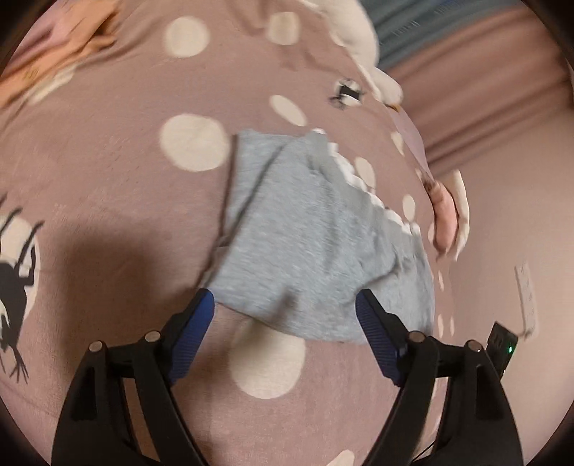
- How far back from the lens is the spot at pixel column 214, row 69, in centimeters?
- It's 20.5 centimeters away.
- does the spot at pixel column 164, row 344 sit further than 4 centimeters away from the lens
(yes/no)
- yes
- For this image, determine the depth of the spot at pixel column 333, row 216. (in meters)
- Approximately 0.243 meters.
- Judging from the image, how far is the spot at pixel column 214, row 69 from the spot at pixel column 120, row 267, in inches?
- They're about 9.8 inches apart.
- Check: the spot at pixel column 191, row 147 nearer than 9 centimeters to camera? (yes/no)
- no
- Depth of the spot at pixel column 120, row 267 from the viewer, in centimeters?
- 9.9 centimeters or so.
